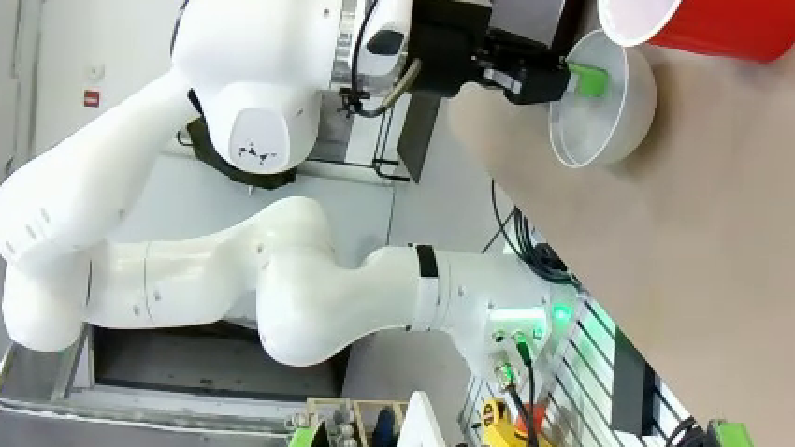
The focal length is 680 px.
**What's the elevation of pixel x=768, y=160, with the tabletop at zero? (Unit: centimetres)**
~0.0cm

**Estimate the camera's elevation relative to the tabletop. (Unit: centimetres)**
~32.4cm

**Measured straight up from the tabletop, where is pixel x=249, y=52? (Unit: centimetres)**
~30.8cm

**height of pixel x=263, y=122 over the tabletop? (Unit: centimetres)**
~28.7cm

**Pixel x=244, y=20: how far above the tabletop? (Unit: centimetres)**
~31.6cm

